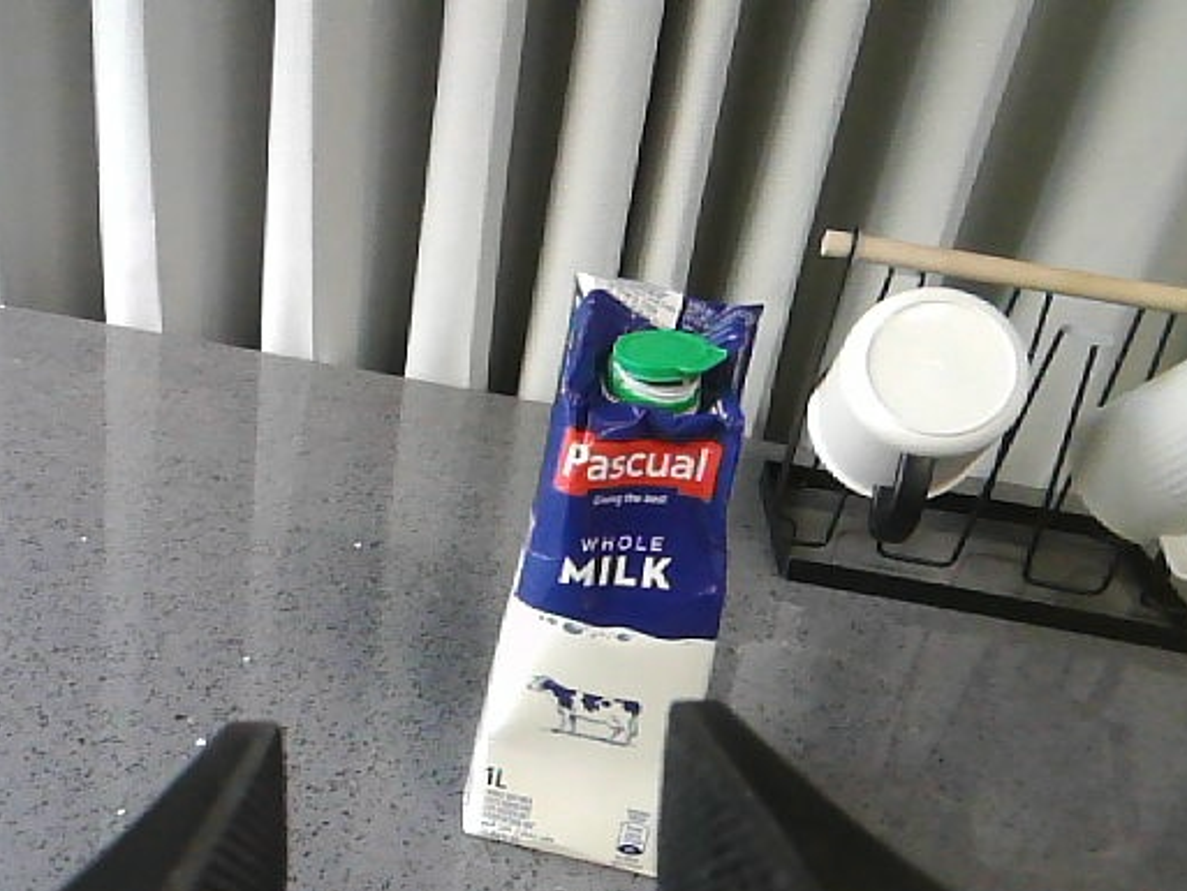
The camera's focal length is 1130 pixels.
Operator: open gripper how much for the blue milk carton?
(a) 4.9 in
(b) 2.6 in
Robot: (b) 2.6 in
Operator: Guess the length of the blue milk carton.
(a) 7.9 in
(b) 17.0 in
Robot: (a) 7.9 in
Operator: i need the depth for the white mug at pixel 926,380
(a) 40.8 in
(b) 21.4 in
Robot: (b) 21.4 in
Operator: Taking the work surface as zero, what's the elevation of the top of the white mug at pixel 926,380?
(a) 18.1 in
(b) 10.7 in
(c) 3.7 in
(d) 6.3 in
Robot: (d) 6.3 in
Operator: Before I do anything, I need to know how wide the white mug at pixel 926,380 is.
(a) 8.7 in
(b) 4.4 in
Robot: (b) 4.4 in
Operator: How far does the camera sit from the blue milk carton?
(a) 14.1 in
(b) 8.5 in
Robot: (a) 14.1 in
